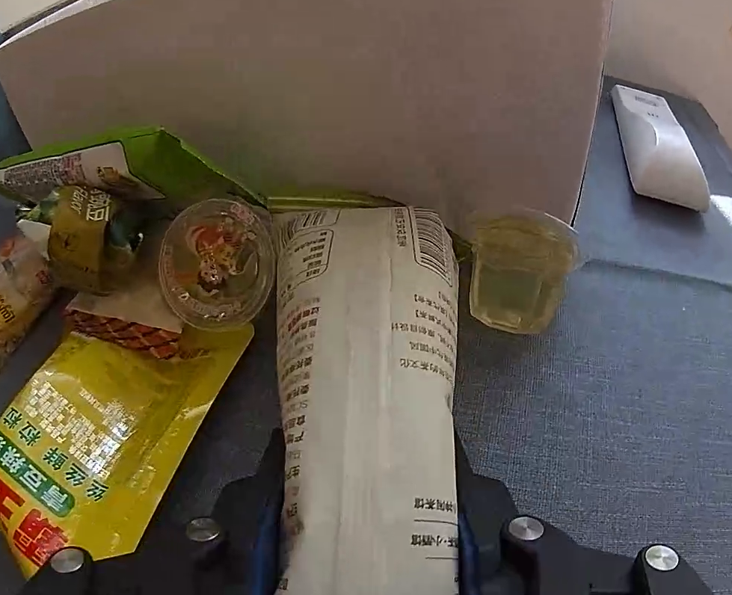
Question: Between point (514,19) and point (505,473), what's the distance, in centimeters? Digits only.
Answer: 13.6

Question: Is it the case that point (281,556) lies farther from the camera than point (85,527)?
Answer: No

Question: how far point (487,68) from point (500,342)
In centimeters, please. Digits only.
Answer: 9.3

